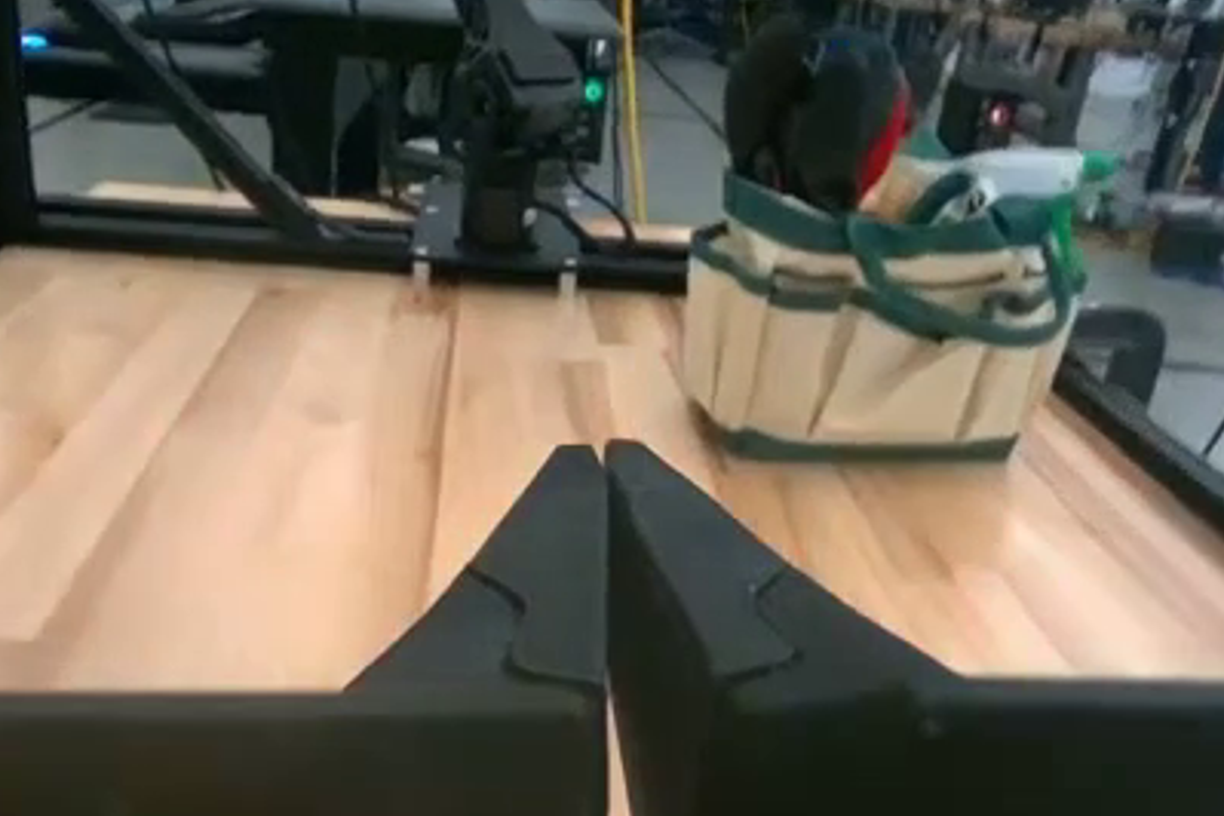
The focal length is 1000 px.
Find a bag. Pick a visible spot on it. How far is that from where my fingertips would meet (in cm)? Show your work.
Where the fingertips would meet: pixel (599, 485), depth ≈ 10.9 cm
Bag: pixel (875, 326), depth ≈ 47.4 cm
Ahead = object depth - fingertip depth = 47.4 - 10.9 = 36.5 cm
Right of the fingertips ≈ 16.8 cm
Down from the fingertips ≈ -1.4 cm
Total distance = √(ahead² + right² + down²) = √(36.5² + 16.8² + (-1.4)²) = 40.2 cm
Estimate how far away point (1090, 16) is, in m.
4.91
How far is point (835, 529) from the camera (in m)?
0.47
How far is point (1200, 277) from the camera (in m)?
3.87
